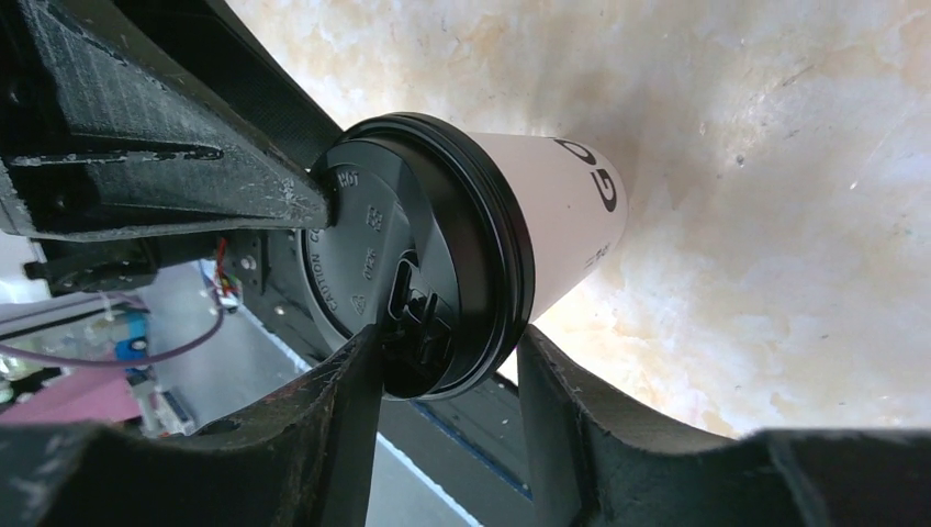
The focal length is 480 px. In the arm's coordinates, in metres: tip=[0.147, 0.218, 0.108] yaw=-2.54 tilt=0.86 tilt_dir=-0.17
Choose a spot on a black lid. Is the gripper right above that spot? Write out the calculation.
Black lid: pixel (418, 264)
Going straight down, the gripper lands at: (453, 332)
Error right in the image ≈ 0.006 m (measured parallel to the ground, though from here the point appears left of the landing spot)
Error up in the image ≈ 0.028 m
Image right, in the arm's axes = (cos(yaw), sin(yaw)) = (cos(-2.54), sin(-2.54)) = (-0.824, -0.566)
Image up, in the arm's axes = (-sin(yaw), cos(yaw)) = (0.566, -0.824)
Move = error right × image right + error up × image up = 0.006 × (-0.824, -0.566) + 0.028 × (0.566, -0.824) = (0.011, -0.026) m
New position = tip + move = (0.147, 0.218) + (0.011, -0.026) = (0.158, 0.192) m
Distance to move = √(0.011² + (-0.026)²) = 0.028 m
Lined up (within 0.02 m)? 0.028 ≥ 0.02, so no
